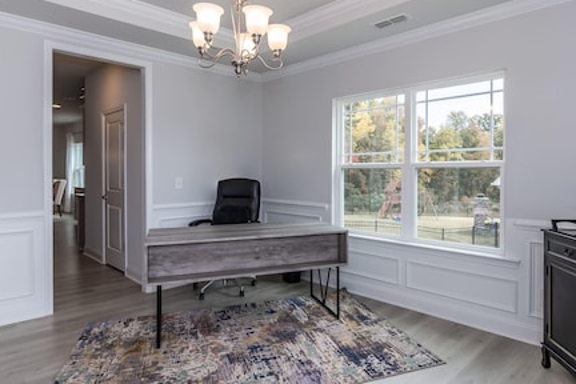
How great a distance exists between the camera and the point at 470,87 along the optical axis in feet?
10.1

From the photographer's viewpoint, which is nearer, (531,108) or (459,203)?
(531,108)

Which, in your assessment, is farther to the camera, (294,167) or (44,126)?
(294,167)

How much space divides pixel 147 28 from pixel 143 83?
31.9 inches

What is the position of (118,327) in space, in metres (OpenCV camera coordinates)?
(-1.34, 1.08, 3.24)

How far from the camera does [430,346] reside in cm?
274

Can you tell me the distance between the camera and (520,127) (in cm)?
273

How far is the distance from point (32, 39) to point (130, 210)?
1.94 meters

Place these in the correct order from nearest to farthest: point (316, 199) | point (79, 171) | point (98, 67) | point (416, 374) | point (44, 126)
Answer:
point (416, 374) < point (44, 126) < point (316, 199) < point (98, 67) < point (79, 171)

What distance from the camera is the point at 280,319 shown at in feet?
10.9

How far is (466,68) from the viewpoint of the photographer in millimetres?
3002

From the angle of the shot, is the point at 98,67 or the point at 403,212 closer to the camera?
the point at 403,212

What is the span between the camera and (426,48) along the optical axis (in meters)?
3.26

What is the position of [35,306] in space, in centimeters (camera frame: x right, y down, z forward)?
(-213, 97, 352)

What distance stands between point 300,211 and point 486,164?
85.6 inches

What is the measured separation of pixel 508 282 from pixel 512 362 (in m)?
0.60

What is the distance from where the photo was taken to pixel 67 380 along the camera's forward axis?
8.04 feet

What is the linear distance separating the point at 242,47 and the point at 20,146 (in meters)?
2.22

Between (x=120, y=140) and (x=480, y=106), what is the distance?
13.2ft

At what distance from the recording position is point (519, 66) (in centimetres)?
271

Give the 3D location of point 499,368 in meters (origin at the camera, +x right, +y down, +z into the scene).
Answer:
(1.37, 1.14, 2.40)

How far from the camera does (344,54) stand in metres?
3.91

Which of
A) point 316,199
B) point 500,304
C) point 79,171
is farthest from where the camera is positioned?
point 79,171
